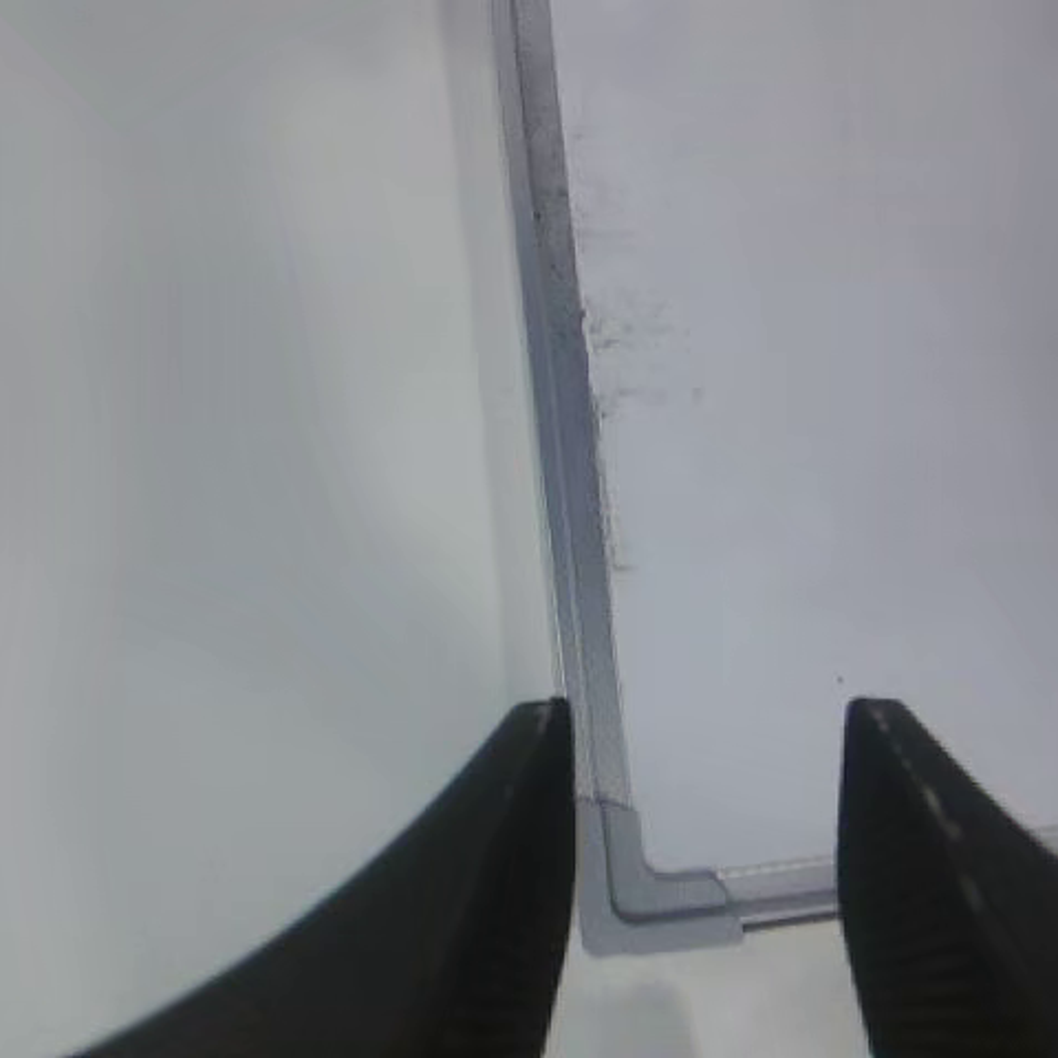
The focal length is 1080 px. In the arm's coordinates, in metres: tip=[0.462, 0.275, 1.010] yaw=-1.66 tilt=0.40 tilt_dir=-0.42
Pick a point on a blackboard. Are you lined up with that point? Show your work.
Blackboard: pixel (565, 439)
Spot straight below the gripper: (606, 617)
Gap right in the picture ≈ -0.013 m
Gap up in the picture ≈ 0.054 m
Picture right, in the arm's axes = (cos(yaw), sin(yaw)) = (cos(-1.66), sin(-1.66)) = (-0.089, -0.996)
Picture up, in the arm's axes = (-sin(yaw), cos(yaw)) = (0.996, -0.089)
Move = gap right · picture right + gap up · picture up = -0.013 · (-0.089, -0.996) + 0.054 · (0.996, -0.089) = (0.055, 0.008) m
New position = tip + move = (0.462, 0.275) + (0.055, 0.008) = (0.517, 0.283) m
Distance to move = √(0.055² + 0.008²) = 0.056 m
Lined up (within 0.02 m)? 0.056 ≥ 0.02, so no
